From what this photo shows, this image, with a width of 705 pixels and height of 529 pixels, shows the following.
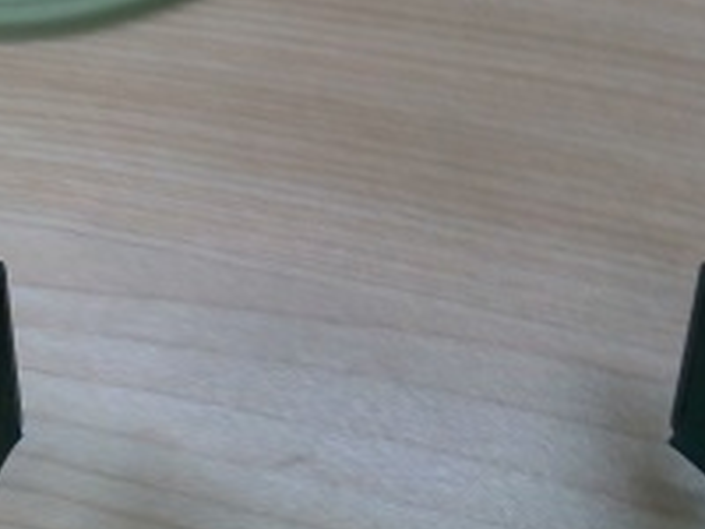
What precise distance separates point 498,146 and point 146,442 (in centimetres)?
7.7

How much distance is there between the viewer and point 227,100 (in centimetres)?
14.3

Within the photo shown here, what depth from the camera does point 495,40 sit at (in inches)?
5.75

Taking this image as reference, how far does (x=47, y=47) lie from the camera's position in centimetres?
15.1

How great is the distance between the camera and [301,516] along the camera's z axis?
11.2 cm

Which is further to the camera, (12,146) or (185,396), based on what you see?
(12,146)

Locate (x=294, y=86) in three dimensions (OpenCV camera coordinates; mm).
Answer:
(-11, -34, 144)

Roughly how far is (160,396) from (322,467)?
0.03 m

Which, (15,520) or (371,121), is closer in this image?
(15,520)

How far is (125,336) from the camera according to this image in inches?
4.90

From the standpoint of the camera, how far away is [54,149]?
14.0 centimetres

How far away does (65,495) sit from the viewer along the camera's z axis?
0.11 meters

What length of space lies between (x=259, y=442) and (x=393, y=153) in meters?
0.06

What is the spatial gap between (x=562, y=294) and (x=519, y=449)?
26 millimetres

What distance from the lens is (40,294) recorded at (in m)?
0.13

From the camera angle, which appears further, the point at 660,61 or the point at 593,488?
the point at 660,61

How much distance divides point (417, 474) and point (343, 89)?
7.0cm

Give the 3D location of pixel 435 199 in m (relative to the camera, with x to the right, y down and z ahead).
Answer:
(0.014, -0.011, 0.133)

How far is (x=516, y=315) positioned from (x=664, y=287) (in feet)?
0.08

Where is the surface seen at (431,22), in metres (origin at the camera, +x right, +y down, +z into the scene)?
(0.015, -0.047, 0.149)

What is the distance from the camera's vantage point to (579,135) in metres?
0.14
